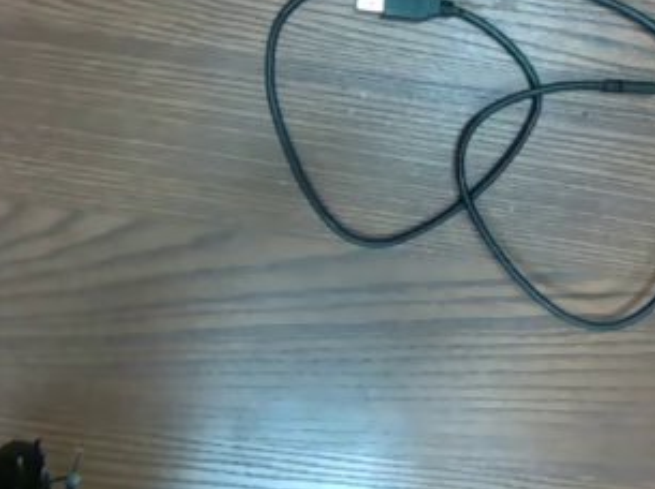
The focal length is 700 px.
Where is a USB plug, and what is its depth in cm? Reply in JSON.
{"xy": [400, 1], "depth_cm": 34.1}
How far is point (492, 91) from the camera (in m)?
0.361
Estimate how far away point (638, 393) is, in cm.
39.5
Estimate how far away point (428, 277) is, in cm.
37.8
